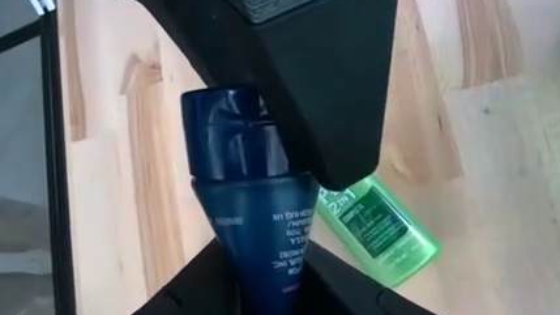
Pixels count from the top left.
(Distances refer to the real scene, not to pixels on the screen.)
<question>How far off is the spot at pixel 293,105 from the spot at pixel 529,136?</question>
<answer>Approximately 21.0 centimeters</answer>
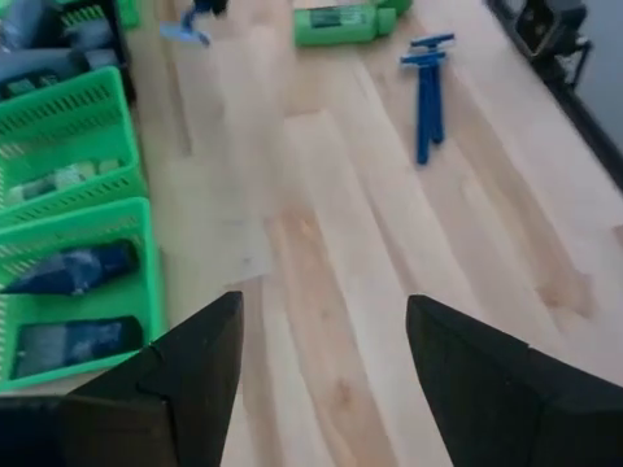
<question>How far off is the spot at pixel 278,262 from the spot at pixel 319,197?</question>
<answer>Approximately 6.6 centimeters</answer>
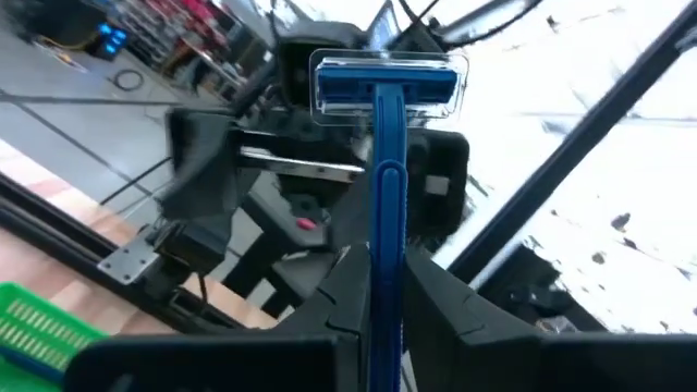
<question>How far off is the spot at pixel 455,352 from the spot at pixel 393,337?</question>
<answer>Approximately 3.6 centimeters</answer>
